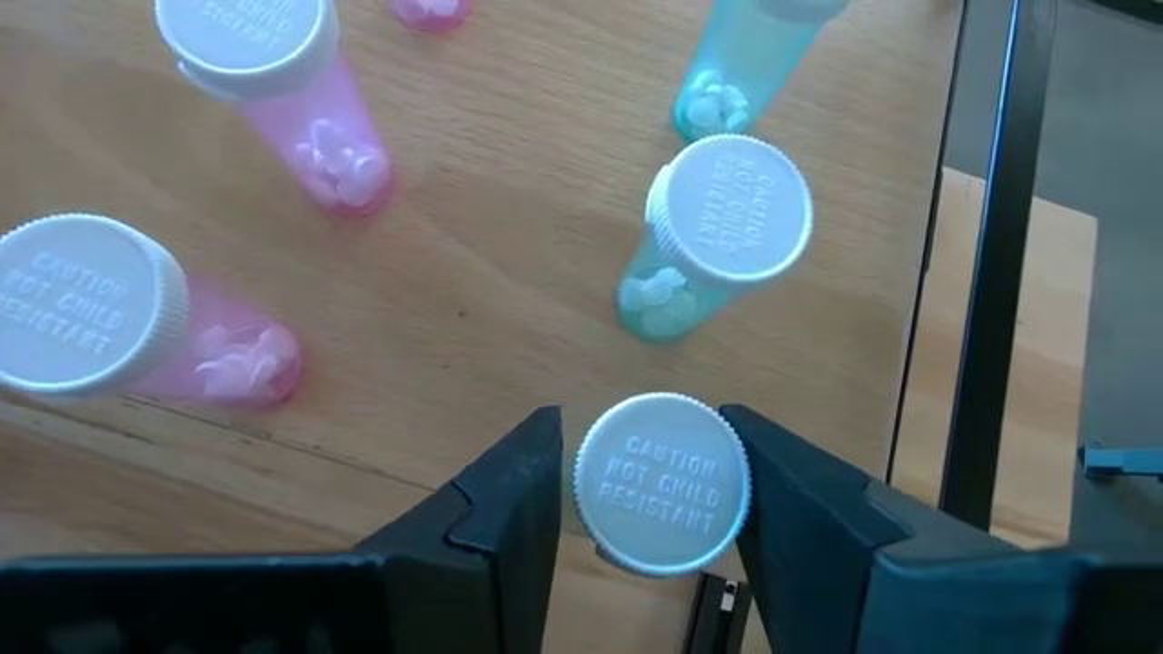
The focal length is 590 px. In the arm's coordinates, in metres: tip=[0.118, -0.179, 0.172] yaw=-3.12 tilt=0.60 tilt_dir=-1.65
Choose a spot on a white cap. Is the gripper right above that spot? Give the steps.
White cap: pixel (95, 297)
Spot straight below the gripper: (651, 427)
Offset right in the image ≈ -0.084 m
Offset up in the image ≈ 0.016 m
Image right, in the arm's axes = (cos(yaw), sin(yaw)) = (cos(-3.12), sin(-3.12)) = (-1.000, -0.022)
Image up, in the arm's axes = (-sin(yaw), cos(yaw)) = (0.022, -1.000)
Move = offset right · image right + offset up · image up = -0.084 · (-1.000, -0.022) + 0.016 · (0.022, -1.000) = (0.084, -0.014) m
Target = tip + move = (0.118, -0.179) + (0.084, -0.014) = (0.202, -0.193) m
Length of the move = √(0.084² + (-0.014)²) = 0.085 m
Lined up (within 0.02 m)? 0.085 ≥ 0.02, so no
